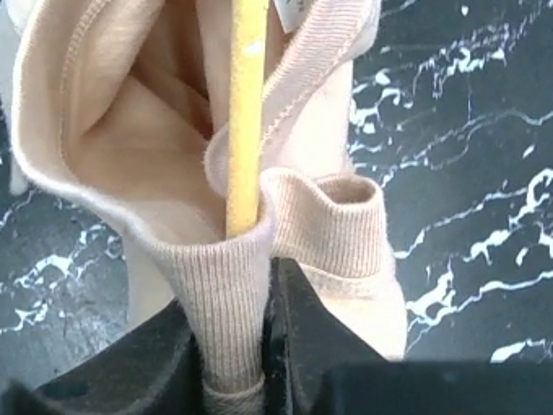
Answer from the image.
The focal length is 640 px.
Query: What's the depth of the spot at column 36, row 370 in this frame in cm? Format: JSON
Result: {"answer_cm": 39.2}
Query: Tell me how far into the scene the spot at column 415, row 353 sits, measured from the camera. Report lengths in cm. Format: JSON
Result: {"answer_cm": 40.8}
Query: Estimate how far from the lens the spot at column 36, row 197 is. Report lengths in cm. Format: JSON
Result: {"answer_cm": 39.8}
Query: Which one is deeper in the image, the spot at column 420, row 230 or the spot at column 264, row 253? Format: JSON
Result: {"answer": "spot at column 420, row 230"}
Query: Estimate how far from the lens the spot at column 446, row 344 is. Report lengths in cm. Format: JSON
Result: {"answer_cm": 41.0}
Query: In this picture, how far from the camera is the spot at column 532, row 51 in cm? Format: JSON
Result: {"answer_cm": 42.4}
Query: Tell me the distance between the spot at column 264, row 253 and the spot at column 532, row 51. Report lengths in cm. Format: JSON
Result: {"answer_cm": 37.7}
